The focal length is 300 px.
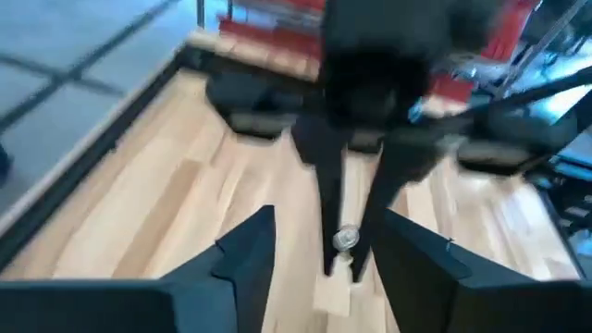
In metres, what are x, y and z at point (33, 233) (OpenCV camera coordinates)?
(-0.290, 0.071, 0.324)

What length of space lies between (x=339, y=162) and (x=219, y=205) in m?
0.273

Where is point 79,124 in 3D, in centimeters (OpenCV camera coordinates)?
(-106.0, -21.6, 143.3)

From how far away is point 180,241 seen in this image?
361 millimetres

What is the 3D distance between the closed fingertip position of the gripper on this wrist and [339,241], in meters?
0.059

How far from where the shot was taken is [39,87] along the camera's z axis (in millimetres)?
1543

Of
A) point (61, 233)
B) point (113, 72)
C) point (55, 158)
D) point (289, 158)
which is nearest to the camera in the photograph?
point (61, 233)

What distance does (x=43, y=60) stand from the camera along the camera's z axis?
1.698 metres

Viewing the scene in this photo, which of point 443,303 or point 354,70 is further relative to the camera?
point 354,70

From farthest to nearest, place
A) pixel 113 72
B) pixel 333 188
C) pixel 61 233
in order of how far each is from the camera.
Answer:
pixel 113 72 → pixel 61 233 → pixel 333 188

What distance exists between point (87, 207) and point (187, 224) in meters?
0.120

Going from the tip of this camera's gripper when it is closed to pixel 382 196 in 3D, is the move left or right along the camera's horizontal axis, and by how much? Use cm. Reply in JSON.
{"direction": "right", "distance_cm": 3.7}

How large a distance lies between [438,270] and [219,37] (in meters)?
0.713

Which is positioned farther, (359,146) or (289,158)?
(289,158)

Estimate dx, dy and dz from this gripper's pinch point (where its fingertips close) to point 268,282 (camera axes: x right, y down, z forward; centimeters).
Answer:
(-1.9, 1.6, -1.8)

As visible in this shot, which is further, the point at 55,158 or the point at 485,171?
the point at 55,158

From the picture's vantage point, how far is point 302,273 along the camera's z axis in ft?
1.210

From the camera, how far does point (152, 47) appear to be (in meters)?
2.049

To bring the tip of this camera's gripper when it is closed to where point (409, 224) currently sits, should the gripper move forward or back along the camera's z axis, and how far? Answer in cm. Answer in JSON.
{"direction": "back", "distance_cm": 2.2}

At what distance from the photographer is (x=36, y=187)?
0.355m

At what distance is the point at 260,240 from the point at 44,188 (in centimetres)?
40.0

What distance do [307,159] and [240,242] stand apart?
11.4 centimetres

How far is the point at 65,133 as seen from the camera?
54.30 inches

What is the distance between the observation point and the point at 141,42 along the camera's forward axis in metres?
2.074

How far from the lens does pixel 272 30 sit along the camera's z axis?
113.6 cm

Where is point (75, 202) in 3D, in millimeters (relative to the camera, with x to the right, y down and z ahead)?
(-273, 41, 364)

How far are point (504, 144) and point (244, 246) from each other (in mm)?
167
